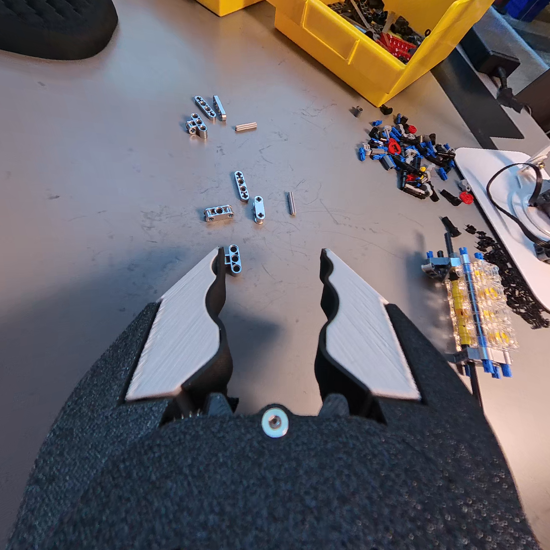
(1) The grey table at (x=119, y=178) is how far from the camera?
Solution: 7.2 in.
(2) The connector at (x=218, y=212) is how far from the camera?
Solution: 7.4 in.
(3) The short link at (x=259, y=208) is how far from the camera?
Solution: 7.6 in.
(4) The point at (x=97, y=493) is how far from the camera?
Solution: 1.6 in.
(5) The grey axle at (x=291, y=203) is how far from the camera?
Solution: 8.1 in.
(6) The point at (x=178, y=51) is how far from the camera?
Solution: 10.1 in.
